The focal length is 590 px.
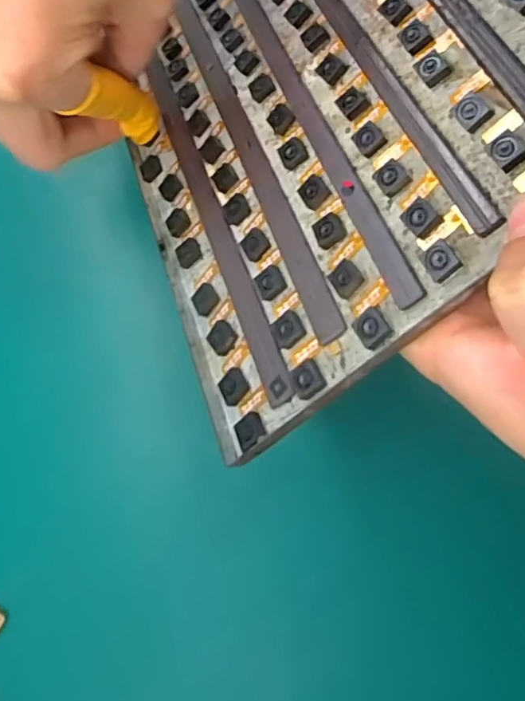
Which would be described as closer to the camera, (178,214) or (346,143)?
(346,143)

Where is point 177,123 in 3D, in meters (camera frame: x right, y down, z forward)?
(-0.037, -0.096, 0.236)

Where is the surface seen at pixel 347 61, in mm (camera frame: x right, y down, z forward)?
(28, -96, 178)

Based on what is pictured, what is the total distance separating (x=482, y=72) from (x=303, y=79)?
0.067m

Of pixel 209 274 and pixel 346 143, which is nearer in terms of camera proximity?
pixel 346 143

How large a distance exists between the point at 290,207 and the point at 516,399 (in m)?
0.088

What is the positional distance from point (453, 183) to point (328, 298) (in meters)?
0.051

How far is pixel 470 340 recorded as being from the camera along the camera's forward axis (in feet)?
0.498

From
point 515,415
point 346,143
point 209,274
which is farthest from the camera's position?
point 209,274

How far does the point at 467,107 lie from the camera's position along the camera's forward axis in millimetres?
147

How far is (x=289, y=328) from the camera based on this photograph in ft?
0.613

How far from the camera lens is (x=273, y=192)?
19.6cm

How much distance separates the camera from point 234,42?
21.3cm

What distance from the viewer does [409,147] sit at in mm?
163

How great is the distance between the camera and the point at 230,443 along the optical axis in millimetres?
201

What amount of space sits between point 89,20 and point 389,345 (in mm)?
130

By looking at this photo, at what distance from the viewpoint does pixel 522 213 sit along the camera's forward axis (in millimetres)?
129

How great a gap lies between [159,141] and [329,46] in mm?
90

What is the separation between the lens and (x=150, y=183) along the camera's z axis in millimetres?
241

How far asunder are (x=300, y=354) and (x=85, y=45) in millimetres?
116

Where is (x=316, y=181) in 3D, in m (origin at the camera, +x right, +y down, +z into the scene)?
(0.017, -0.054, 0.182)

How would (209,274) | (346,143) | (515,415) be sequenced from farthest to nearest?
(209,274)
(346,143)
(515,415)

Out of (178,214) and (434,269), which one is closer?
(434,269)
